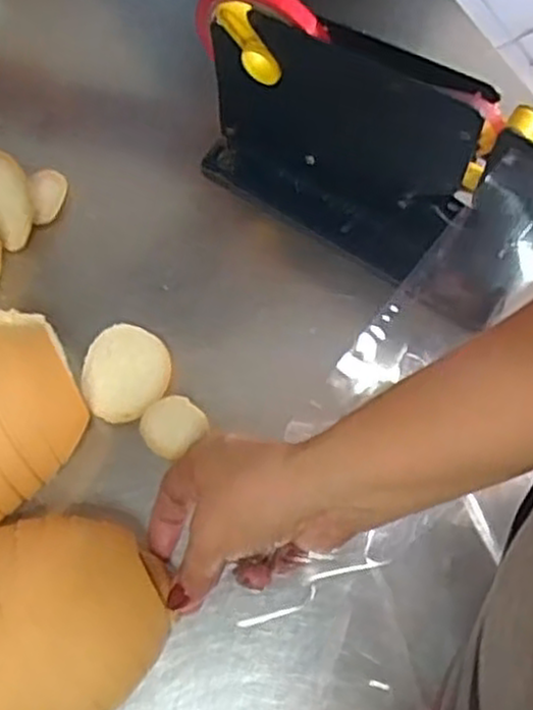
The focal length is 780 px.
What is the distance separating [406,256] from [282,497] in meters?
0.22

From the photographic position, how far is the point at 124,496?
45.3 centimetres

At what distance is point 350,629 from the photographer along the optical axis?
42.9 cm

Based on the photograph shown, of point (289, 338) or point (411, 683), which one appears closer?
point (411, 683)

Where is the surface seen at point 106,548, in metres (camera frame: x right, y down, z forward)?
(-0.082, 0.099, 0.405)

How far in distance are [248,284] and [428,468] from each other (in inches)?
8.88

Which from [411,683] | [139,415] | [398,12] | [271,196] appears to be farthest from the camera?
[398,12]

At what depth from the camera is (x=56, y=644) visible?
0.36 m

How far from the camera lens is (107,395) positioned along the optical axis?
46.1cm

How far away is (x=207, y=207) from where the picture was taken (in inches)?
20.59

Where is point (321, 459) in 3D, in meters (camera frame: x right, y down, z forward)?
(0.023, 0.045, 0.335)

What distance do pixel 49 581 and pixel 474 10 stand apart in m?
1.39

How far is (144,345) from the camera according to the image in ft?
1.56

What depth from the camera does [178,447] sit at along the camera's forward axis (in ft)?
1.49

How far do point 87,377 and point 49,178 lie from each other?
0.464 feet

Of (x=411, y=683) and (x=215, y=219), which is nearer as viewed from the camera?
(x=411, y=683)

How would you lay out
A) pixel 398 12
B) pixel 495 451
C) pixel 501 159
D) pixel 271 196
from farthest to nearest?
1. pixel 398 12
2. pixel 271 196
3. pixel 501 159
4. pixel 495 451

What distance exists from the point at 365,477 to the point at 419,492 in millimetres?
23

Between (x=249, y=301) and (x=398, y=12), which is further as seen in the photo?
(x=398, y=12)

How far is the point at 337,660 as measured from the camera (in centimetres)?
42.0

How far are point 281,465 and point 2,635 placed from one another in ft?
0.49

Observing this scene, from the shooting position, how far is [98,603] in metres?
0.38

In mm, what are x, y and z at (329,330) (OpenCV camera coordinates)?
(40, -16, 495)
